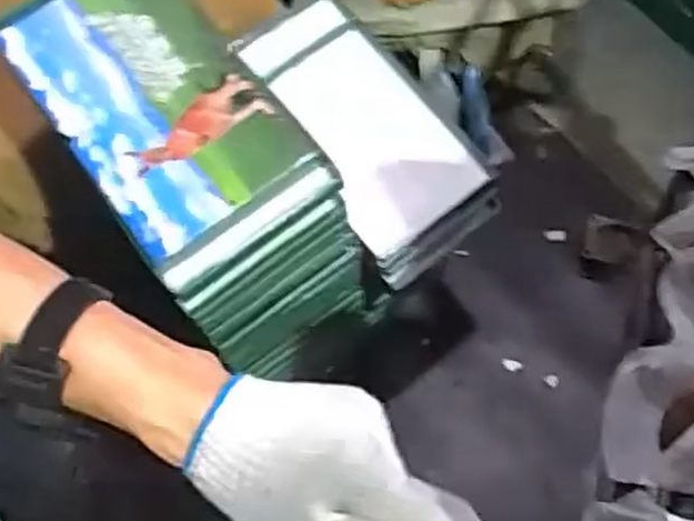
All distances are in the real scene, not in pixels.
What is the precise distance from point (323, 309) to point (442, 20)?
58.9 cm

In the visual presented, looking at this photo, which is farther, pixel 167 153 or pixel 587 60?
pixel 587 60

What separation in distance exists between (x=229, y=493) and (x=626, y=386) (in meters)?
0.62

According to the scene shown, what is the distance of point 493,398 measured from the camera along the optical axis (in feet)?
5.25

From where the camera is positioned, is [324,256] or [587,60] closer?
[324,256]

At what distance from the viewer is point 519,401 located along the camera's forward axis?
5.179ft

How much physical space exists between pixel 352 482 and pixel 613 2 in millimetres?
1664

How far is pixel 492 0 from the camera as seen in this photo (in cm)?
136.7

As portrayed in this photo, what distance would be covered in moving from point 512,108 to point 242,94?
3.662 ft

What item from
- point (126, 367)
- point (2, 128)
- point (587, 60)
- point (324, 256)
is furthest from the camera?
point (587, 60)

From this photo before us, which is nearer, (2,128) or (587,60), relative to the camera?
(2,128)

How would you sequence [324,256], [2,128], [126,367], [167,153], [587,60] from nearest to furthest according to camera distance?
[126,367]
[167,153]
[324,256]
[2,128]
[587,60]

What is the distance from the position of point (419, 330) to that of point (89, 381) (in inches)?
46.77

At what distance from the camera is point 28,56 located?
2.867 ft

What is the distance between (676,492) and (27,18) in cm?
85.7

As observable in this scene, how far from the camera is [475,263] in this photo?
1.69 metres

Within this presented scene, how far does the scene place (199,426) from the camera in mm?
438

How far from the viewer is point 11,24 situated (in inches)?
34.82

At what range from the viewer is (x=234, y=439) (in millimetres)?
430

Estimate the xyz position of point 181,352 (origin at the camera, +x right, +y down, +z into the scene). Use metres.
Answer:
(-0.091, 0.050, 0.464)

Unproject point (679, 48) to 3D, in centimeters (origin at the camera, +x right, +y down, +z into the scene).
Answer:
(74.2, -47.5, 175.4)

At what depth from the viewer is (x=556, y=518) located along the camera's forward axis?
147.5 centimetres

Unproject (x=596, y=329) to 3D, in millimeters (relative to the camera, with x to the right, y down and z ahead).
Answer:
(479, 129, 1550)
